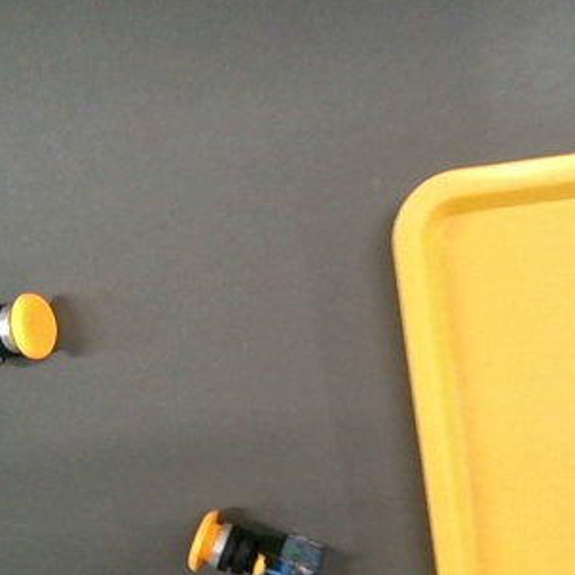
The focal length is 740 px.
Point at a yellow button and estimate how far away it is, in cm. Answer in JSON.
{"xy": [33, 323], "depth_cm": 42.9}
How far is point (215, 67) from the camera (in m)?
0.416
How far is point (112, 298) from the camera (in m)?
0.449
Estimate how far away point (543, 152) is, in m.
0.421
